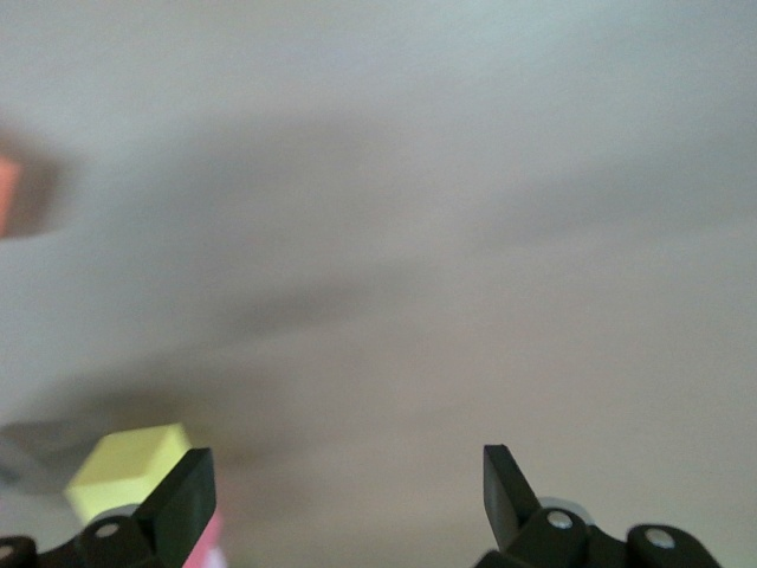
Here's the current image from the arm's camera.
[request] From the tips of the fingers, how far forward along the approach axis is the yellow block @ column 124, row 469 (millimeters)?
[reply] 189 millimeters
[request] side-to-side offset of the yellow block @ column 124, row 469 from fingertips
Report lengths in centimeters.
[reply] left by 19.2 centimeters
